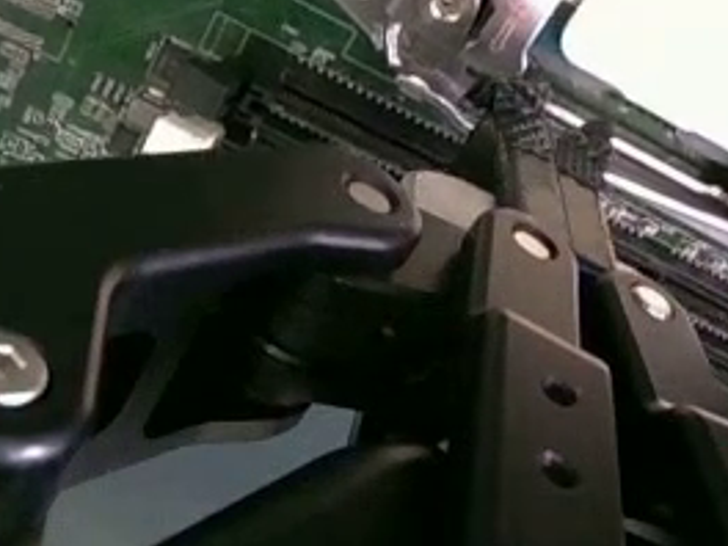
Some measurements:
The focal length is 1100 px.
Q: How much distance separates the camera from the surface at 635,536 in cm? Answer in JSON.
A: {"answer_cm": 9.1}
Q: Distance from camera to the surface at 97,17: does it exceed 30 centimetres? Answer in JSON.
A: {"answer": false}
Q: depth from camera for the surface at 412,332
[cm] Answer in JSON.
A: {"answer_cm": 11.1}
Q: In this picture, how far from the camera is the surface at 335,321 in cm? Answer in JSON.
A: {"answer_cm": 10.8}
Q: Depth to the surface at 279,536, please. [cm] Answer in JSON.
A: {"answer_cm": 7.6}
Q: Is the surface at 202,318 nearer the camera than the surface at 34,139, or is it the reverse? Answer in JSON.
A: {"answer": "surface at 202,318"}
